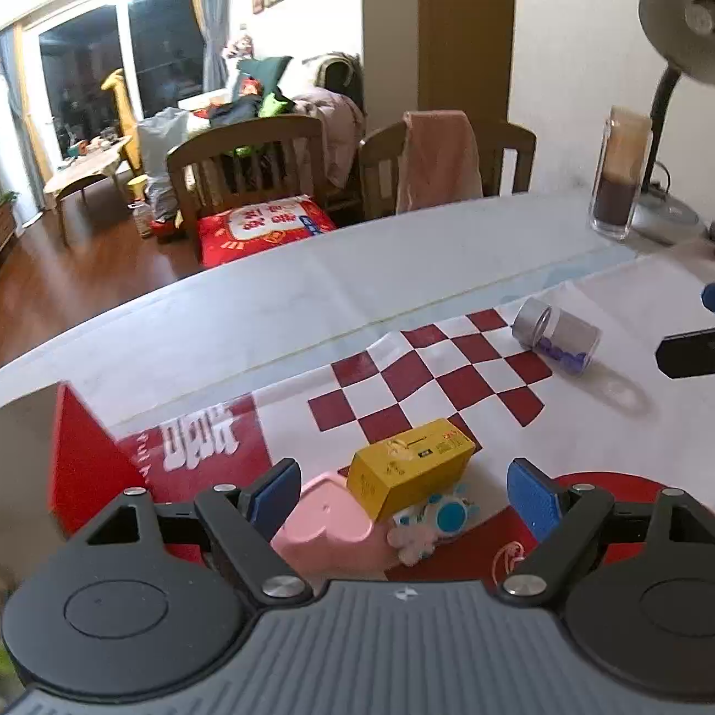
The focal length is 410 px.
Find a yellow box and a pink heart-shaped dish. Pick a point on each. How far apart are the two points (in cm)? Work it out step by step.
Yellow box: pixel (413, 468), depth ≈ 21.4 cm
Pink heart-shaped dish: pixel (324, 530), depth ≈ 21.3 cm
Offset across the image ≈ 6.1 cm
Depth offset = 21.4 - 21.3 = 0.1 cm
Total distance = sqrt(offset across the image^2 + depth offset^2) = sqrt(6.1^2 + 0.1^2) = 6.1 cm
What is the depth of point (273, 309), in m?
0.382
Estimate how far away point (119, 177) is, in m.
2.383
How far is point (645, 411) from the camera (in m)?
0.291
